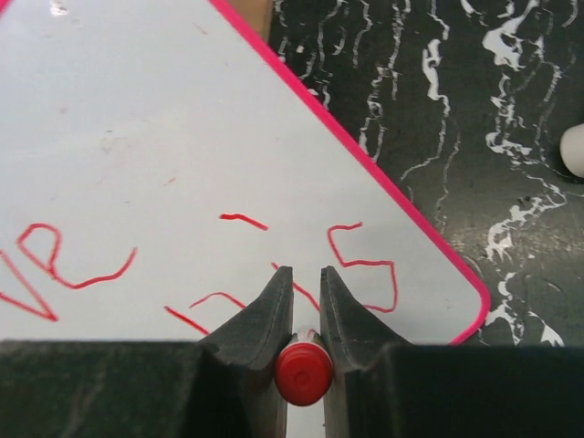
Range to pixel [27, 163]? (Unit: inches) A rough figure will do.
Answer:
8 in
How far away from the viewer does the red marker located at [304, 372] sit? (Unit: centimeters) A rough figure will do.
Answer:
8 cm
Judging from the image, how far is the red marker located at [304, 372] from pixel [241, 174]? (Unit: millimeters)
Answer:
133 mm
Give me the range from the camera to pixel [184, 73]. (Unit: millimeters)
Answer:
185 mm
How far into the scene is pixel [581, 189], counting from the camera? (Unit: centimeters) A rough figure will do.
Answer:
25 cm
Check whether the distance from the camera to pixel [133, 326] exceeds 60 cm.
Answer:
nope
